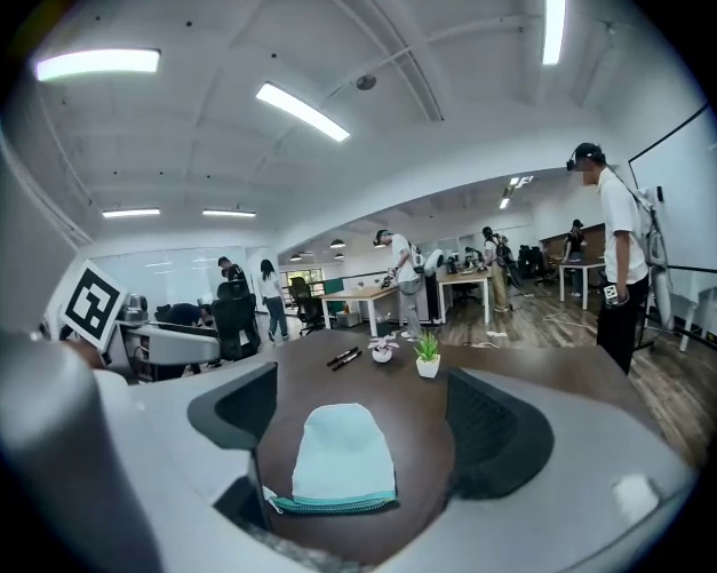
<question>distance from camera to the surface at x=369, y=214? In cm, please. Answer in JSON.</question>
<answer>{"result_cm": 292.8}</answer>
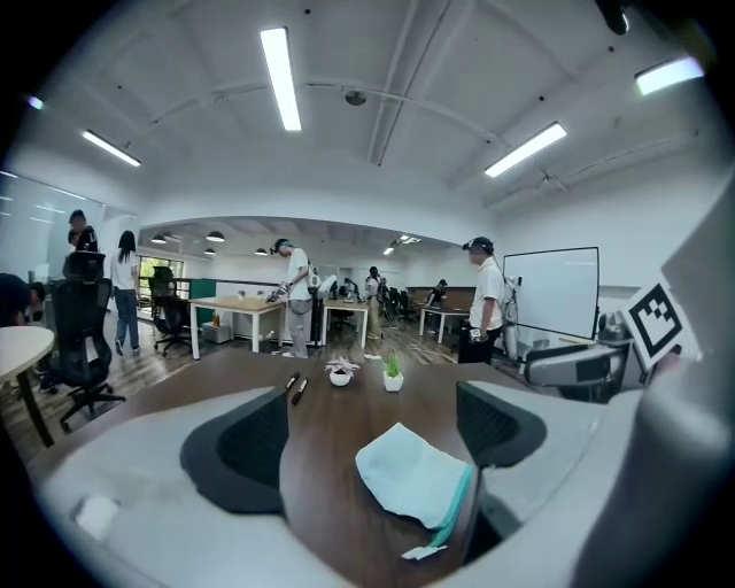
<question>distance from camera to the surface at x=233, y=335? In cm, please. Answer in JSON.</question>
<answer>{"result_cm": 231.2}</answer>
